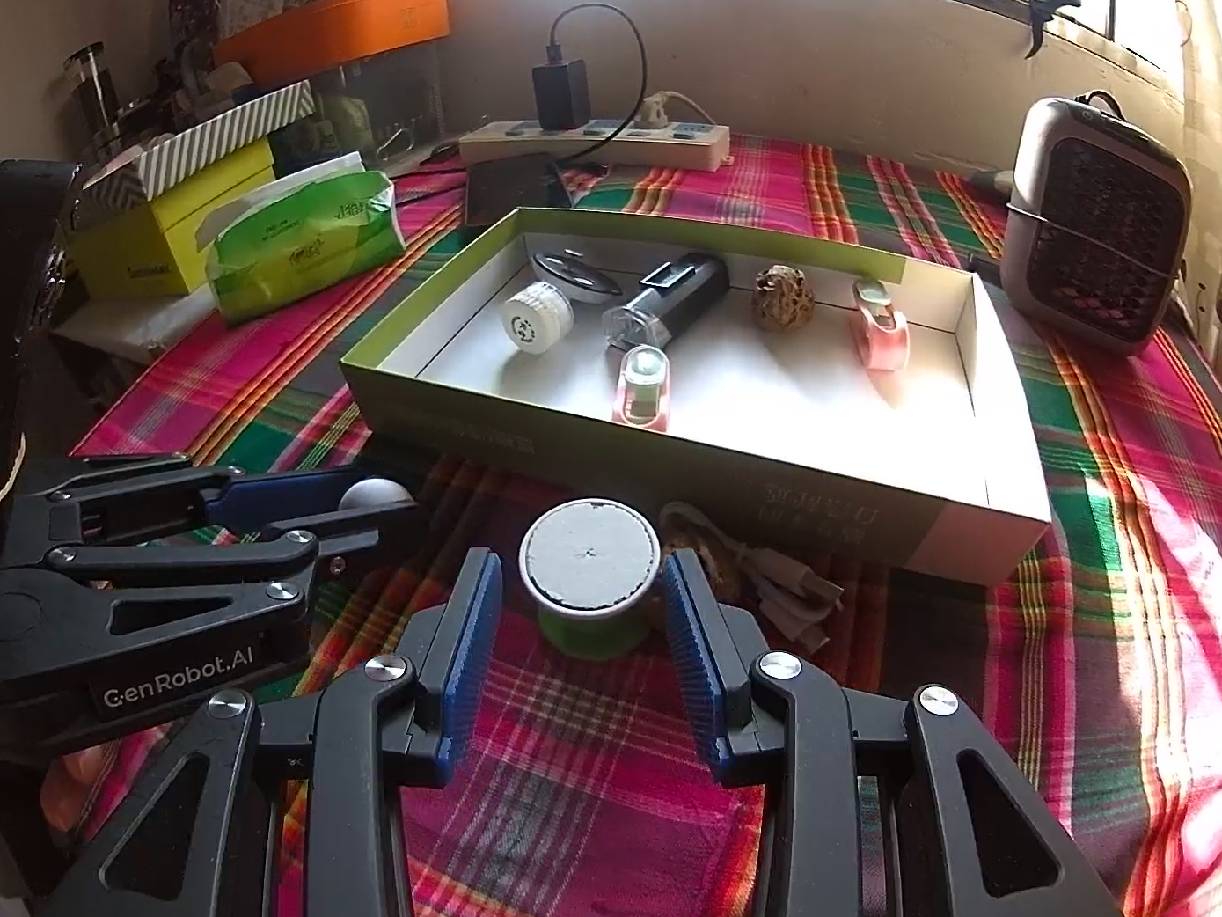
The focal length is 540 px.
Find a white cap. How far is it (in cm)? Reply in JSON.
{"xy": [537, 315], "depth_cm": 21.6}
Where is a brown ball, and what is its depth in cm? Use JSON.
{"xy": [782, 299], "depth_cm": 21.2}
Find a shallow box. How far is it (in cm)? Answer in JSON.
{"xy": [919, 470], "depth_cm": 16.7}
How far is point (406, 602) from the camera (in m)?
0.155
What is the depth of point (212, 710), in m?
0.060
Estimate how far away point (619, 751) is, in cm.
11.8
